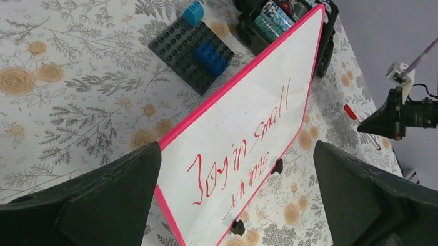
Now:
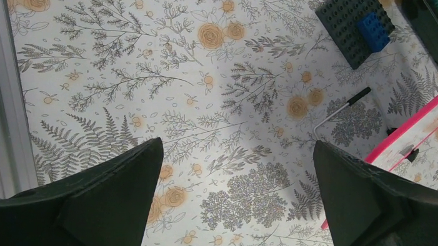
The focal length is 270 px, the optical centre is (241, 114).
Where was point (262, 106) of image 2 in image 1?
[98, 148]
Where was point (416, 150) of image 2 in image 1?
[280, 161]
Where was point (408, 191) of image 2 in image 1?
on the gripper
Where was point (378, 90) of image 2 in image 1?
hidden
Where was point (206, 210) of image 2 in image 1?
out of view
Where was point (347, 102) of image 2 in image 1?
hidden
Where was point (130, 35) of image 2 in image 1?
out of view
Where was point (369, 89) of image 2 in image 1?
hidden
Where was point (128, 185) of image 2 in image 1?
on the gripper
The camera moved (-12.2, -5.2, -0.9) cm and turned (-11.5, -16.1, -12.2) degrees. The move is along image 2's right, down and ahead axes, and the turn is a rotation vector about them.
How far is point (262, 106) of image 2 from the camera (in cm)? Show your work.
In image 1: (98, 148)
Lens distortion: small
Without the rotation = (98, 148) rotated by (11.5, 16.1, 12.2) degrees = (186, 72)
Parallax in x = 186 - 262 = -76 px
Pixels from centre = 186 - 241 = -55 px
Depth = (focal length · move right - pixels from centre · move ahead) / parallax = (270 · (-12.2) - (-55) · (-0.9)) / (-76) = (-3294 - 49.5) / (-76) = -3343.5 / (-76) = 44.0 cm
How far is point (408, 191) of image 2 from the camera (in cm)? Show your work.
In image 1: it moves with the camera, so can't triangulate
Depth by eye ≈ 7.9 cm
